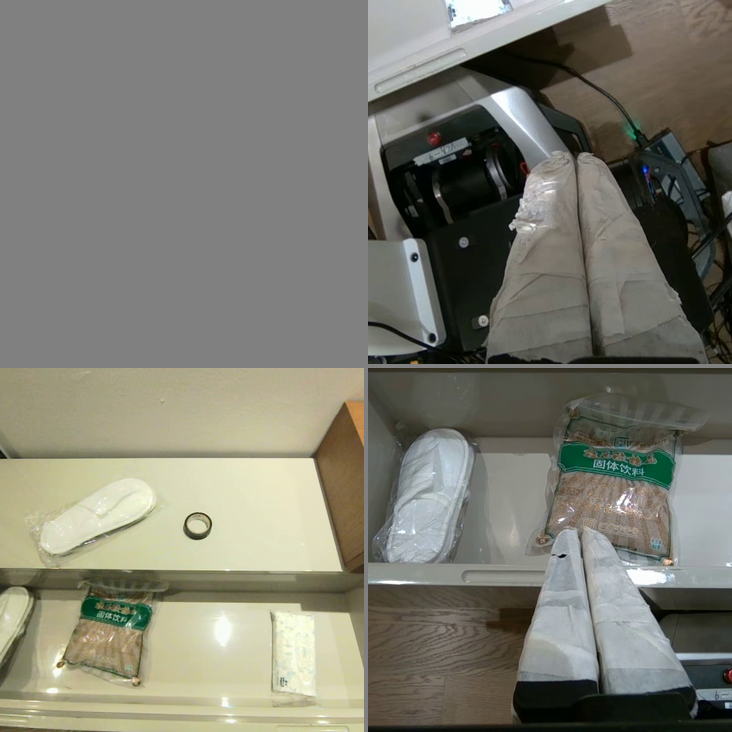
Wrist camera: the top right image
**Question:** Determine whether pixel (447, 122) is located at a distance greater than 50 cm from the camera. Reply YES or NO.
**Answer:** YES.

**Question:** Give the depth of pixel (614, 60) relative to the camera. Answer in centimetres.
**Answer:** About 100.4 cm.

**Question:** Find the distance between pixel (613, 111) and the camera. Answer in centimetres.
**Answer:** About 105.6 cm.

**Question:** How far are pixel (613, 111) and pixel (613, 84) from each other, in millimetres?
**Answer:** About 68 mm.

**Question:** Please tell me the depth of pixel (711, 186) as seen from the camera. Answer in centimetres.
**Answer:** About 108.1 cm.

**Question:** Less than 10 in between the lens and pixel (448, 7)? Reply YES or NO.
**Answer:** NO.

